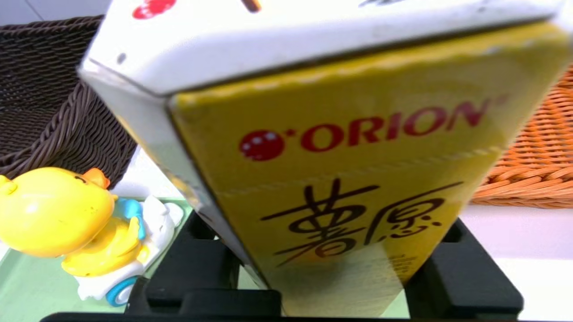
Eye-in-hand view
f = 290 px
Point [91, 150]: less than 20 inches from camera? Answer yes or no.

yes

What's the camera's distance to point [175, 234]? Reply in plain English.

The camera is 10.1 inches from point [175, 234].

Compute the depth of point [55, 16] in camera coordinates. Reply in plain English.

12.2 inches.

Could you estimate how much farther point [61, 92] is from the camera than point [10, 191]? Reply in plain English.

Looks like 8.5 inches.

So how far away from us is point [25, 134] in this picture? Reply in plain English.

Roughly 14.1 inches.

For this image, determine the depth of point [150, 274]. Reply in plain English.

Around 9.5 inches.

